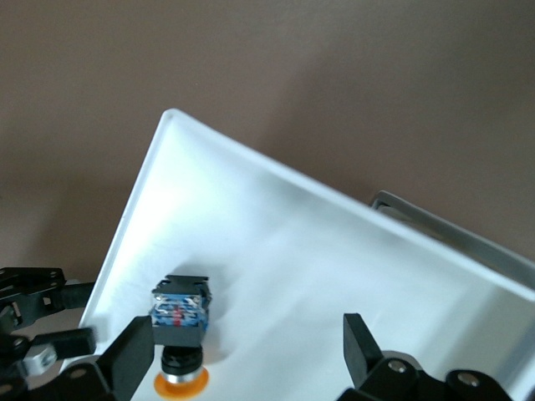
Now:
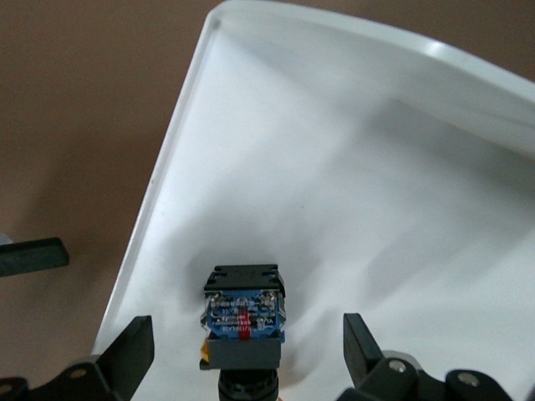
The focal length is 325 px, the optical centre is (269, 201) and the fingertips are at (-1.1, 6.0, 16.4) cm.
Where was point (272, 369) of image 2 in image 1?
[196, 348]
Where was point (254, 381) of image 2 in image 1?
[183, 354]
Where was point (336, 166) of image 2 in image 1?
[253, 216]
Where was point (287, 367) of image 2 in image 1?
[215, 348]
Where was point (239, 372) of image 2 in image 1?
[174, 348]
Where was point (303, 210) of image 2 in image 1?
[228, 242]
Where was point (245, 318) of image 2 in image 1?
[177, 312]
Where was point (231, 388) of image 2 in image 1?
[167, 358]
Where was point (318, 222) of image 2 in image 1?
[238, 251]
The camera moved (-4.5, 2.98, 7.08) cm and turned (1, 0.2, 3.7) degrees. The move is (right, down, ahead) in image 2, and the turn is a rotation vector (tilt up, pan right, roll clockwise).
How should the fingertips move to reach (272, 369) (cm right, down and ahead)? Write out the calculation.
Same point in image 1: (196, 348)
Lens distortion: small
With the camera's turn undone = (196, 348) rotated by (-1, -0.2, -3.7) degrees = (204, 359)
Shift in x = 204 - 272 = -68 px
Pixels from centre = 204 - 269 = -65 px
Depth = (focal length * move right - pixels from centre * move ahead) / shift = (325 * (-4.5) - (-65) * 7.08) / (-68) = (-1462.5 - (-460.2)) / (-68) = -1002.3 / (-68) = 14.7 cm
Right of the camera = (x - centre x) * depth / focal length = (272 - 269) * 14.7 / 325 = 0.1 cm
Down from the camera = (y - centre y) * depth / focal length = (369 - 201) * 14.7 / 325 = 7.6 cm
From the fingertips = (right, down, depth) - fingertips = (0.1, 7.6, 14.7) - (-1.1, 6.0, 16.4) = (1.2, 1.6, -1.7) cm
Between the fingers? maybe
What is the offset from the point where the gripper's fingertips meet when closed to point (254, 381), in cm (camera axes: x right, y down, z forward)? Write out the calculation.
Same point in image 1: (183, 354)
Lens distortion: small
With the camera's turn undone = (183, 354) rotated by (-1, -0.2, -3.7) degrees = (191, 366)
Shift in x = 191 - 254 = -63 px
Pixels from centre = 191 - 269 = -78 px
Depth = (focal length * move right - pixels from centre * move ahead) / shift = (325 * (-4.5) - (-78) * 7.08) / (-63) = (-1462.5 - (-552.24)) / (-63) = -910.26 / (-63) = 14.4 cm
Right of the camera = (x - centre x) * depth / focal length = (254 - 269) * 14.4 / 325 = -0.7 cm
Down from the camera = (y - centre y) * depth / focal length = (381 - 201) * 14.4 / 325 = 8.0 cm
From the fingertips = (right, down, depth) - fingertips = (-0.7, 8.0, 14.4) - (-1.1, 6.0, 16.4) = (0.4, 2.0, -2.0) cm
Between the fingers? no
